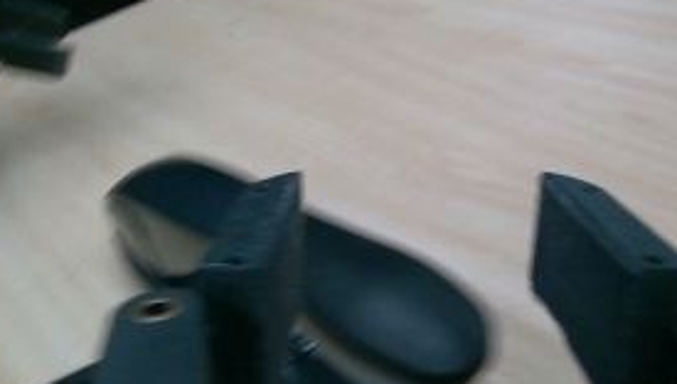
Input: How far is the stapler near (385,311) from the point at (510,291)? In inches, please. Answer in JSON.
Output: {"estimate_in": 5.4}
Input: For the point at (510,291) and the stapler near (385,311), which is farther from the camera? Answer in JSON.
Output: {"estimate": "point at (510,291)"}
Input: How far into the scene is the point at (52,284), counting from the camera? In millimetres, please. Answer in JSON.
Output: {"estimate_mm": 309}
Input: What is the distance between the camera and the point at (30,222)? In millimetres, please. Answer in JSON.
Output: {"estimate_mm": 353}
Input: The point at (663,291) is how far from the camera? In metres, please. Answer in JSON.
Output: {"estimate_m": 0.067}
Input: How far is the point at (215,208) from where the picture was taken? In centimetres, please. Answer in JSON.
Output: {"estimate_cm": 21.7}
